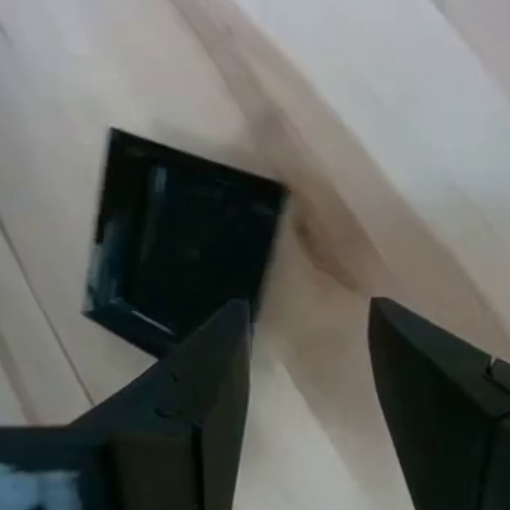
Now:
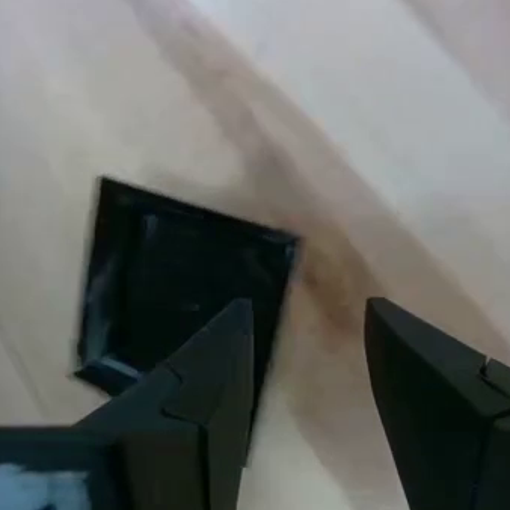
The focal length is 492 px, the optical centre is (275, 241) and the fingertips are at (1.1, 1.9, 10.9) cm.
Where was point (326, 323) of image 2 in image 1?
[315, 272]
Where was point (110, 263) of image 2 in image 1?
[122, 213]
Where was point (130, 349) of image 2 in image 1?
[136, 294]
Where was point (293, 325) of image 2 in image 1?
[283, 269]
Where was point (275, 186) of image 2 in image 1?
[275, 144]
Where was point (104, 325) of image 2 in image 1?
[115, 270]
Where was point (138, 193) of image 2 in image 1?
[147, 145]
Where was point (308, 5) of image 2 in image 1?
out of view
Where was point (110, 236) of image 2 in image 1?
[121, 185]
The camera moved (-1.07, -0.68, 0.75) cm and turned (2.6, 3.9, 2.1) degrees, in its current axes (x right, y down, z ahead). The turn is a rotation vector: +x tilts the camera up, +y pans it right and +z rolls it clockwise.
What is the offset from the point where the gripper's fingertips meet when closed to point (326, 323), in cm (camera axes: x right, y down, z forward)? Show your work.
In image 1: (315, 272)
Lens distortion: small
With the camera's turn undone = (315, 272) rotated by (-2.6, -3.9, -2.1) degrees = (283, 293)
Parallax in x = 283 - 326 = -43 px
Pixels from centre = 283 - 275 = 8 px
Depth = (focal length * move right - pixels from centre * move ahead) / parallax = (492 * (-1.07) - 8 * 0.75) / (-43) = (-526.44 - 6) / (-43) = -532.44 / (-43) = 12.4 cm
Right of the camera = (x - centre x) * depth / focal length = (326 - 275) * 12.4 / 492 = 1.3 cm
Down from the camera = (y - centre y) * depth / focal length = (323 - 241) * 12.4 / 492 = 2.1 cm
Offset = (right, down, depth) - fingertips = (1.3, 2.1, 12.4) - (1.1, 1.9, 10.9) = (0.2, 0.2, 1.5) cm
Between the fingers? maybe
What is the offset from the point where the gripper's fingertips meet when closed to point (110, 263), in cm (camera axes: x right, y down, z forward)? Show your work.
In image 1: (122, 213)
Lens distortion: small
With the camera's turn undone = (122, 213) rotated by (-2.6, -3.9, -2.1) degrees = (84, 241)
Parallax in x = 84 - 110 = -26 px
Pixels from centre = 84 - 275 = -191 px
Depth = (focal length * move right - pixels from centre * move ahead) / parallax = (492 * (-1.07) - (-191) * 0.75) / (-26) = (-526.44 - (-143.25)) / (-26) = -383.19 / (-26) = 14.7 cm
Right of the camera = (x - centre x) * depth / focal length = (110 - 275) * 14.7 / 492 = -4.9 cm
Down from the camera = (y - centre y) * depth / focal length = (263 - 241) * 14.7 / 492 = 0.7 cm
Offset = (right, down, depth) - fingertips = (-4.9, 0.7, 14.7) - (1.1, 1.9, 10.9) = (-6.0, -1.2, 3.8) cm
Between the fingers? no
